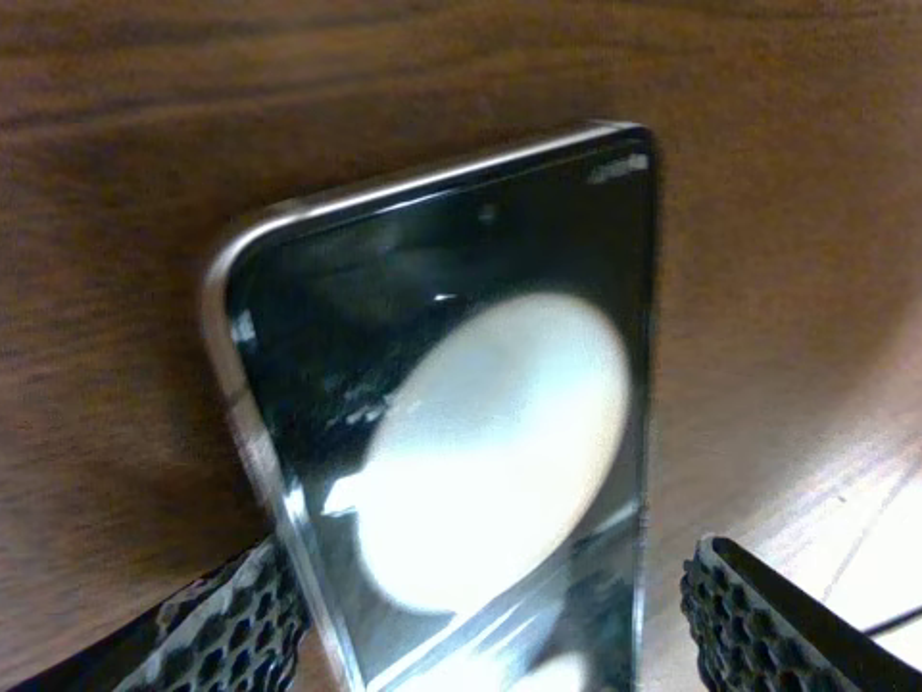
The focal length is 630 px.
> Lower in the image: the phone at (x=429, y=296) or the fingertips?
the fingertips
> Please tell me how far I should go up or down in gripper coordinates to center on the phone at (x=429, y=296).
up: 0.041 metres
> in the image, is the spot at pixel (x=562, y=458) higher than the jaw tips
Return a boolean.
true
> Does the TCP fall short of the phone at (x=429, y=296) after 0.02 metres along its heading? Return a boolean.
false
